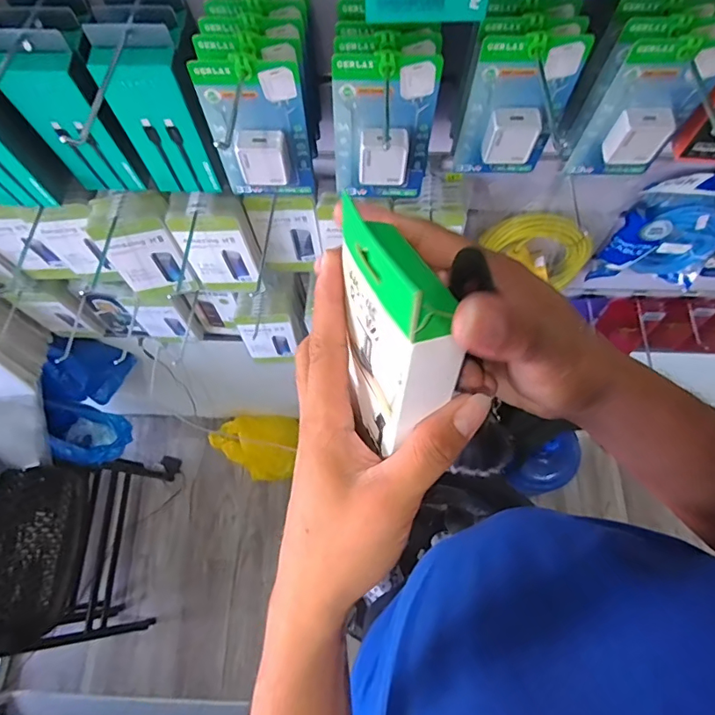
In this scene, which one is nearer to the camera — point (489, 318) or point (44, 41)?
point (489, 318)

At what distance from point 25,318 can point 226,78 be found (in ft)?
2.283

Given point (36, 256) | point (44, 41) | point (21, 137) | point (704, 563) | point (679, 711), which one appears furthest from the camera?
point (36, 256)

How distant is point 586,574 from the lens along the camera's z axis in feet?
0.892

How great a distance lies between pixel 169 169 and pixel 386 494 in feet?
1.429

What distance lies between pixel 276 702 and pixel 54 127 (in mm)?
502

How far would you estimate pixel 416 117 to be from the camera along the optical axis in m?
0.405

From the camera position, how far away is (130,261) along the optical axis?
64.6 centimetres

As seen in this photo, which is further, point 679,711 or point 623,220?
point 623,220

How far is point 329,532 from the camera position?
232 millimetres

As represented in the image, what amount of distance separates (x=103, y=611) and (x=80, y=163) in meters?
1.389

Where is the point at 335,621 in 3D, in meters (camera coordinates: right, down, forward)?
(-0.011, 0.129, 0.239)

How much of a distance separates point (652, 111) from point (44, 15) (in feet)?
1.691

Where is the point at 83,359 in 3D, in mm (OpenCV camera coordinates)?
(-632, 5, 1125)

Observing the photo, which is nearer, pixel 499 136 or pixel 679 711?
pixel 679 711

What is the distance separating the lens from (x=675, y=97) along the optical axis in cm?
41.4

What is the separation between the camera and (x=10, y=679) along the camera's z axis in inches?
61.10

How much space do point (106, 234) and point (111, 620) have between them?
4.712 ft

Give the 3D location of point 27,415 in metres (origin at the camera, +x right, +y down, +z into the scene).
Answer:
(-0.733, 0.130, 1.082)

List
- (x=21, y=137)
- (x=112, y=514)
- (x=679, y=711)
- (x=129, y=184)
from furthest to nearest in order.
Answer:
(x=112, y=514) > (x=129, y=184) > (x=21, y=137) > (x=679, y=711)

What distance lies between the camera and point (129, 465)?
1.592 meters

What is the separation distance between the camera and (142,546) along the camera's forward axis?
169.4cm

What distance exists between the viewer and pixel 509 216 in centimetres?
65.1
